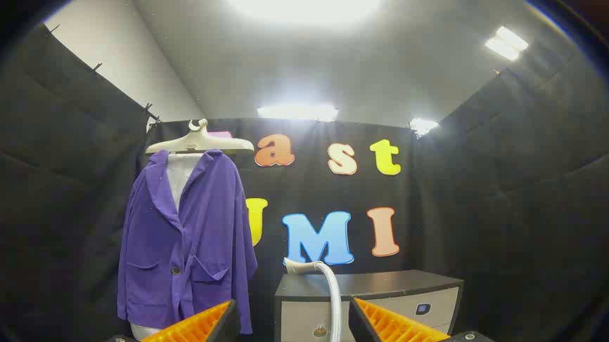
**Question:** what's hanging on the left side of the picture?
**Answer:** a purple jacket

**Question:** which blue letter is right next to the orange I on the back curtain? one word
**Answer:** M

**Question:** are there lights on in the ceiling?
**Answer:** Yes, several ceiling lights are on.

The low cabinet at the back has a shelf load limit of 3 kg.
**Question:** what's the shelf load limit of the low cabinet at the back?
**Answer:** 3 kg

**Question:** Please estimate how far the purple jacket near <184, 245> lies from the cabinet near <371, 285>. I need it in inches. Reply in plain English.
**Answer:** Somewhere around 21.3 in.

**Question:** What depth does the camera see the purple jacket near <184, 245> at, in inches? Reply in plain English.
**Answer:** It's roughly 19.9 in from the lens.

